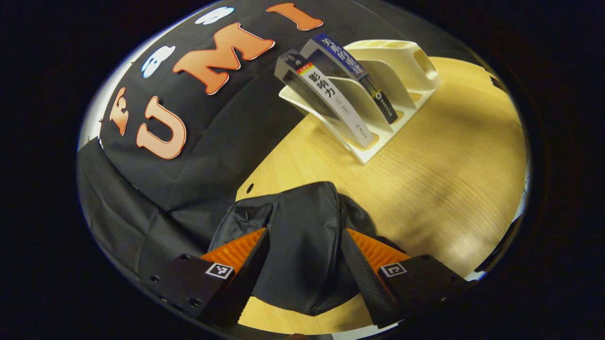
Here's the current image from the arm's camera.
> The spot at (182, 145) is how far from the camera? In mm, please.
561 millimeters
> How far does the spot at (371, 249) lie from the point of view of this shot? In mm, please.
95 millimeters
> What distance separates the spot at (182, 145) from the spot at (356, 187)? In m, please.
0.766 meters
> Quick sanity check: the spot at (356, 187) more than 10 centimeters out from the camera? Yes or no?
yes
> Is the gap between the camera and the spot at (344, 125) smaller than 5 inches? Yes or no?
no
